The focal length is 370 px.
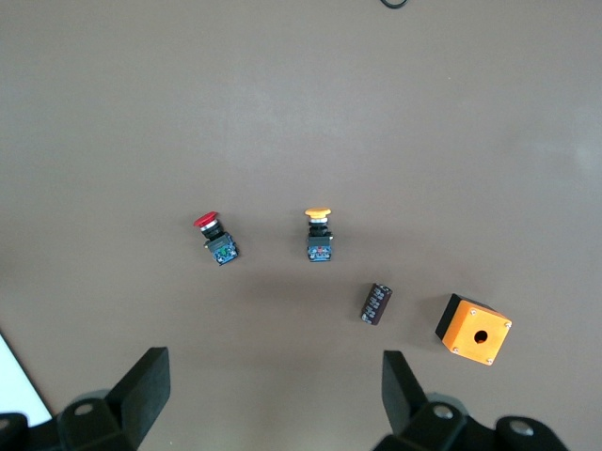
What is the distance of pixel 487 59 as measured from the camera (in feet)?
1.79

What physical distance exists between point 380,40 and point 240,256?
1.283ft

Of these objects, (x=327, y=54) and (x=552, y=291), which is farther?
(x=552, y=291)

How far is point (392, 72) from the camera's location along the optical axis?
544mm

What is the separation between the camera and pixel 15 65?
0.53 meters

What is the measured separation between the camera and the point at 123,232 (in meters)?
0.57

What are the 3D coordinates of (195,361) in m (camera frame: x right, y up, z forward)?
(-0.182, -0.227, 0.611)

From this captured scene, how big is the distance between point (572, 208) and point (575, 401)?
13.83 inches

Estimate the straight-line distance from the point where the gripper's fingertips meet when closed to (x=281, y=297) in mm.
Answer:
438

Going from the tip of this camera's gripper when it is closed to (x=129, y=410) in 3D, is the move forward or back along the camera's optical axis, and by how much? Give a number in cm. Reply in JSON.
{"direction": "back", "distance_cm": 4.8}

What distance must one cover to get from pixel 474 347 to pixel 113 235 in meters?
0.59

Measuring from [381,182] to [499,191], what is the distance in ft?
0.63

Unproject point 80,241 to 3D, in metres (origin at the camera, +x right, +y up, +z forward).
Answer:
(-0.353, -0.022, 0.572)

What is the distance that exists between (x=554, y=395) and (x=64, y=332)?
2.797 feet

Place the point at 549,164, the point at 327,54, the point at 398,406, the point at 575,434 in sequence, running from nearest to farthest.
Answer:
the point at 398,406
the point at 327,54
the point at 549,164
the point at 575,434

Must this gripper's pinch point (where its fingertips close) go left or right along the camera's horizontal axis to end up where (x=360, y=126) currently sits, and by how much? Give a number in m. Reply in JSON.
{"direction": "right", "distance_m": 0.099}

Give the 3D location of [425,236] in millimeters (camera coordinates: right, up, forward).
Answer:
(198, -15, 587)

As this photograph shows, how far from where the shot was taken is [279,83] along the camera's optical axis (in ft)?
1.78

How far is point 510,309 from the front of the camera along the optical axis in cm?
61.2

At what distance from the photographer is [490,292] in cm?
60.6

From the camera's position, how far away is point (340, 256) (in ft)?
1.93

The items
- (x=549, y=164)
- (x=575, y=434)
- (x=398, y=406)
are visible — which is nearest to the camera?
(x=398, y=406)

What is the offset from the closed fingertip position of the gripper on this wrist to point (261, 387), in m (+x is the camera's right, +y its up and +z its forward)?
(-0.060, -0.216, 0.459)

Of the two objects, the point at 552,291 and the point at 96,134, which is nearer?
the point at 96,134

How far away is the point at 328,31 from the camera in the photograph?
1.747ft

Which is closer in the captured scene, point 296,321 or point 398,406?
point 398,406

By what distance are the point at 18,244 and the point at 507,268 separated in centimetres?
79.2
